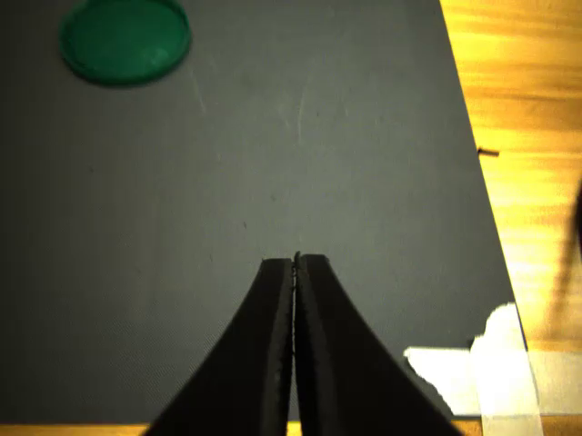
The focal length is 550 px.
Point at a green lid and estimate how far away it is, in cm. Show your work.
Position in the image: (125, 40)
Edge pixels: (59, 43), (190, 43)
Size in the image = 190 − 59 = 131 px
Real size ≈ 6.8 cm
Depth = focal length × real size ÷ size in the image = 550 × 6.8 ÷ 131 = 28.5 cm
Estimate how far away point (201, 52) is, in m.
0.312
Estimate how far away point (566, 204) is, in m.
0.285
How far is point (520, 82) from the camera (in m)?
0.320
